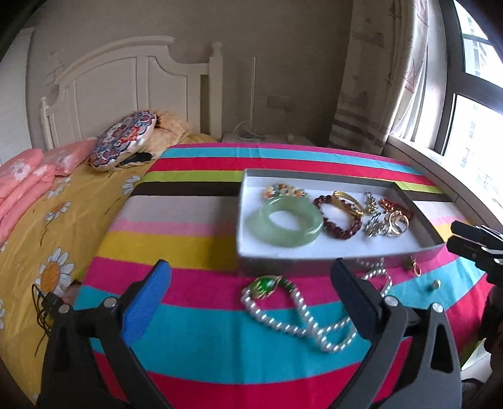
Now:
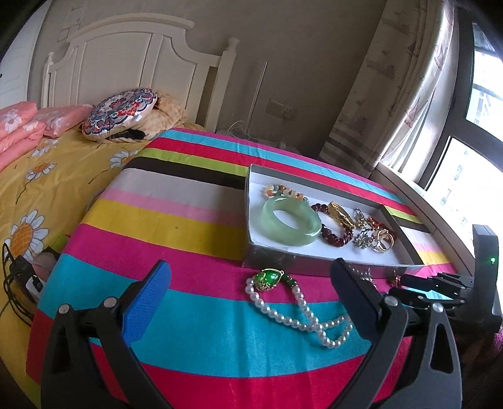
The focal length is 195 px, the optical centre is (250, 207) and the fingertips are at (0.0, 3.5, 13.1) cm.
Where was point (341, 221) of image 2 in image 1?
[347, 210]
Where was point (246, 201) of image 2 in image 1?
[239, 210]
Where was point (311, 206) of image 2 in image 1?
[314, 200]
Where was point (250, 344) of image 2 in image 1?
[245, 352]
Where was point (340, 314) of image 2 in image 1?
[345, 314]
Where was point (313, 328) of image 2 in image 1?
[311, 334]
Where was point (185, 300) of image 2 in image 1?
[184, 314]
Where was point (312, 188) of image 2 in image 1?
[314, 180]
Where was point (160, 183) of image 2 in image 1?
[160, 206]
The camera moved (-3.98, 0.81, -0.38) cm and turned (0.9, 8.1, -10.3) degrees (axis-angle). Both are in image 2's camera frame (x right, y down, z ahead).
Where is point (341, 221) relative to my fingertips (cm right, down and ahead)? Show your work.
Match in image 1: (347, 210)
Lens distortion: small
Without the rotation = (347, 210) rotated by (-0.9, -8.1, 10.3) degrees = (313, 227)
Disparity in x = 313 − 341 = -28 px
Pixels from centre = 313 − 250 = 63 px
Depth = (focal length × move right − pixels from centre × move ahead) ÷ disparity = (195 × (-3.98) − 63 × (-0.38)) ÷ (-28) = (-776.1 − (-23.94)) ÷ (-28) = -752.16 ÷ (-28) = 26.9 cm
Right of the camera ≈ 13.6 cm
Down from the camera ≈ 2.1 cm
Offset = (right, down, depth) − fingertips = (13.6, 2.1, 26.9) − (0.0, 3.5, 13.1) = (13.6, -1.4, 13.8) cm
Between the fingers? no
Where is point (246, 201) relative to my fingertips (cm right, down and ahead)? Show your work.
Match in image 1: (239, 210)
Lens distortion: small
Without the rotation = (239, 210) rotated by (-0.9, -8.1, 10.3) degrees = (210, 209)
Disparity in x = 210 − 246 = -36 px
Pixels from centre = 210 − 250 = -40 px
Depth = (focal length × move right − pixels from centre × move ahead) ÷ disparity = (195 × (-3.98) − (-40) × (-0.38)) ÷ (-36) = (-776.1 − 15.2) ÷ (-36) = -791.3 ÷ (-36) = 22.0 cm
Right of the camera = (x − centre x) × depth ÷ focal length = (246 − 250) × 22.0 ÷ 195 = -0.5 cm
Down from the camera = (y − centre y) × depth ÷ focal length = (201 − 207) × 22.0 ÷ 195 = -0.7 cm
Offset = (right, down, depth) − fingertips = (-0.5, -0.7, 22.0) − (0.0, 3.5, 13.1) = (-0.5, -4.2, 8.9) cm
Between the fingers? no
